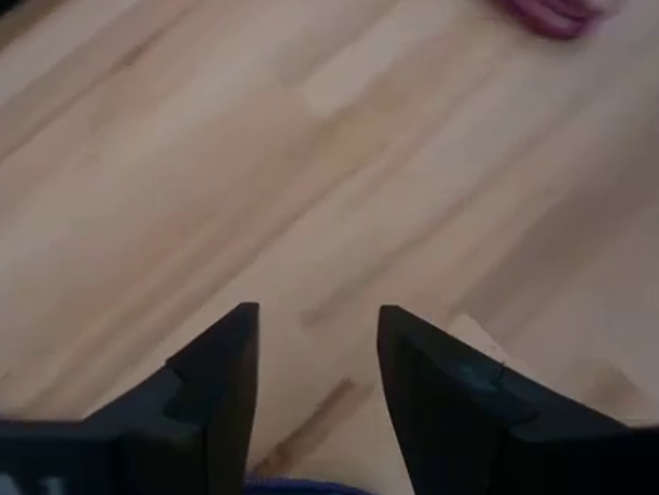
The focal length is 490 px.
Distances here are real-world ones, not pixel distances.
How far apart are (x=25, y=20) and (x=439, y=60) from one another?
205 millimetres

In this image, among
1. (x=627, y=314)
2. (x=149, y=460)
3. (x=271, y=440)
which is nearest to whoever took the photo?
(x=149, y=460)

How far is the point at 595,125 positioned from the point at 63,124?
241mm

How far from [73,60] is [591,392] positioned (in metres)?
0.269

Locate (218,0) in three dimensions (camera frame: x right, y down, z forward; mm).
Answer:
(-55, -122, 238)

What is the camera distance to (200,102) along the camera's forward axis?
0.223 metres

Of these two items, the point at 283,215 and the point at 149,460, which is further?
the point at 283,215

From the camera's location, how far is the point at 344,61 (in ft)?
0.762

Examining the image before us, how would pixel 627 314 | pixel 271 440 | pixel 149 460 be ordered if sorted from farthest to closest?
pixel 627 314
pixel 271 440
pixel 149 460

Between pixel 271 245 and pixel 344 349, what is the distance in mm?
52

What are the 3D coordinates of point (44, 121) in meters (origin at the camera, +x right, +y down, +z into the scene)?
(-0.133, -0.059, 0.217)

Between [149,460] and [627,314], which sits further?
[627,314]

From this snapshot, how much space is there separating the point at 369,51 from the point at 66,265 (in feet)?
0.552

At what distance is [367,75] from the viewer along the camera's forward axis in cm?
23.1

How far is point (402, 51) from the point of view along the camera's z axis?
0.235 metres

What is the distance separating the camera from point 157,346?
0.194 m

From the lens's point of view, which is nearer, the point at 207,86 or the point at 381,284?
the point at 381,284

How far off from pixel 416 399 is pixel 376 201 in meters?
0.137

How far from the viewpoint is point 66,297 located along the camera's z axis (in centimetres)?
19.7

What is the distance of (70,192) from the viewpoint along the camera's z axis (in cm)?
20.9

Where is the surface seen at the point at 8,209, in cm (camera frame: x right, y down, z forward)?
(-14.3, -1.7, 20.5)

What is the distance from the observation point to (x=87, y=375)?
0.622ft

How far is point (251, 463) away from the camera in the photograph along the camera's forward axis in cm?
18.5
